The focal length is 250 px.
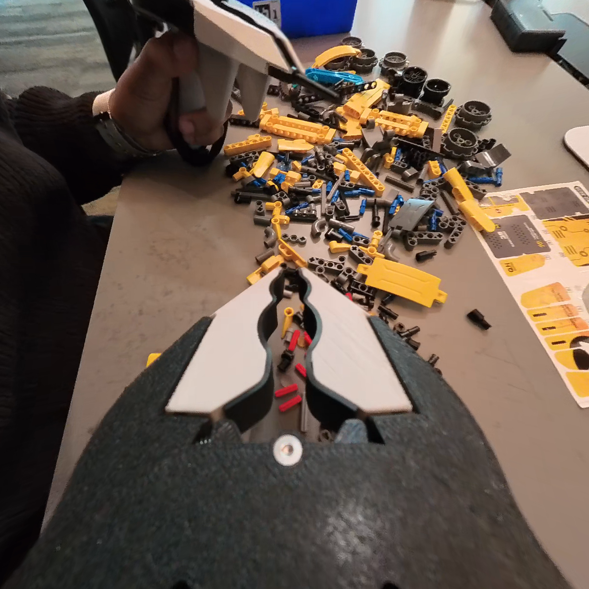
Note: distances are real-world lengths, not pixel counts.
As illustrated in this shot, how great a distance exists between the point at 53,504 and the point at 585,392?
1.133 ft

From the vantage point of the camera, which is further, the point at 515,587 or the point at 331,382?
the point at 331,382

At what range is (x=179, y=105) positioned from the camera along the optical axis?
8.67 inches

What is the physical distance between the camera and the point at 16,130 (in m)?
0.231

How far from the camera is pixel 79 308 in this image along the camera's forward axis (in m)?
0.206

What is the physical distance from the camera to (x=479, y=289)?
0.202 metres

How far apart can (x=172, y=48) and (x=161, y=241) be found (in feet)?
0.463

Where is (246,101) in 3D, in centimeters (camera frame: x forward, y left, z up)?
(20.2, 3.9, 15.8)

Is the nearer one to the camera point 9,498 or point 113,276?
point 9,498

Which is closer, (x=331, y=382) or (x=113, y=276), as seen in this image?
(x=331, y=382)

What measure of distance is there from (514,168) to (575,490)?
283 millimetres

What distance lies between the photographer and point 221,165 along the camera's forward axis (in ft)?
0.900

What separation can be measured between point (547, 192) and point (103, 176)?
463mm

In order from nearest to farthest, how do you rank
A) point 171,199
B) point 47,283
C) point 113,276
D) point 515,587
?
point 515,587 < point 47,283 < point 113,276 < point 171,199

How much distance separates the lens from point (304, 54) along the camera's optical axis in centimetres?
37.6

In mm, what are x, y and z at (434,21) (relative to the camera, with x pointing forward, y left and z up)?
(415, -235, 459)

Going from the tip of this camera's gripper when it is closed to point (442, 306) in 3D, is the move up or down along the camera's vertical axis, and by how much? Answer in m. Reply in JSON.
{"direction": "down", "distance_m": 0.024}

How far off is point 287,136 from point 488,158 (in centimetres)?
21.7

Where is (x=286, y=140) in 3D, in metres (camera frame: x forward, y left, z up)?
(0.285, 0.009, 0.178)

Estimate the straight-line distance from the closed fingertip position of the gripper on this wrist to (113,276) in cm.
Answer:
17.0

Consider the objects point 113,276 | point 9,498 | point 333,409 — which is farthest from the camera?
point 113,276

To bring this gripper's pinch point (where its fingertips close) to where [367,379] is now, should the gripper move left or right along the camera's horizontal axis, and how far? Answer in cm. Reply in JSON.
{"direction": "right", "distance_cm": 2.1}

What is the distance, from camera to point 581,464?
0.149 metres

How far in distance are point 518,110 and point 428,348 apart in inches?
13.50

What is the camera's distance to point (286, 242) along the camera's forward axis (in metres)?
0.226

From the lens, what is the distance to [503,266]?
210 mm

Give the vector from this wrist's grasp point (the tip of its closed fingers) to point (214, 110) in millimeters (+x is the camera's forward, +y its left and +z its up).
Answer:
(33, 60, 124)
